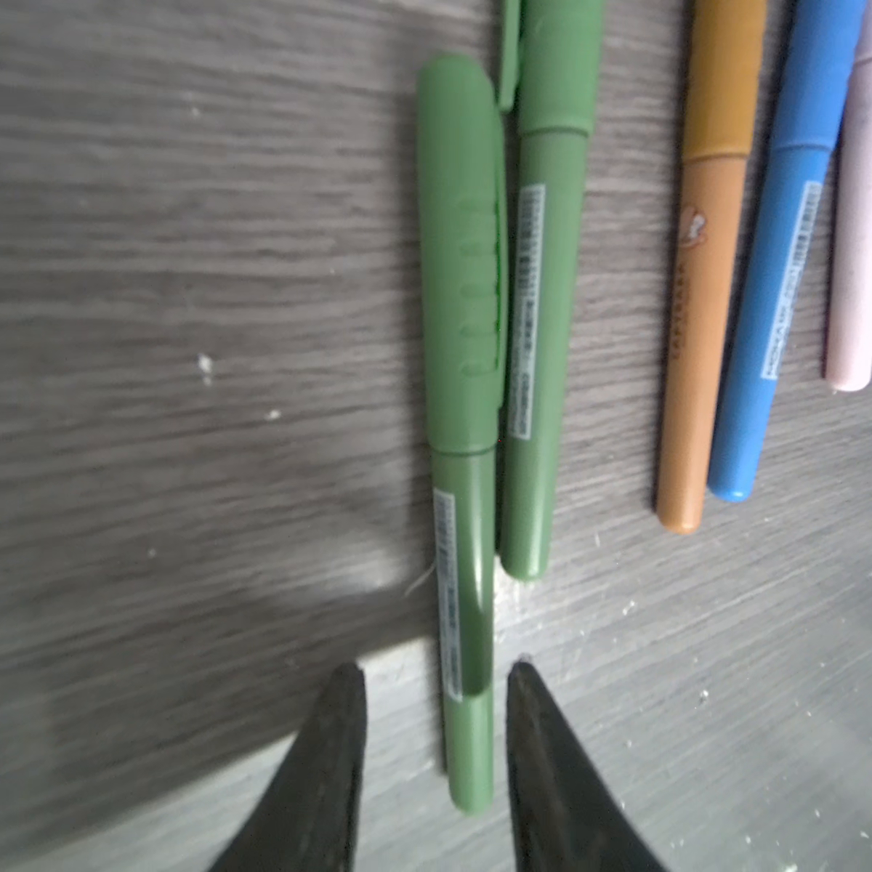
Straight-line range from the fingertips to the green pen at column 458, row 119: 9.6 cm.
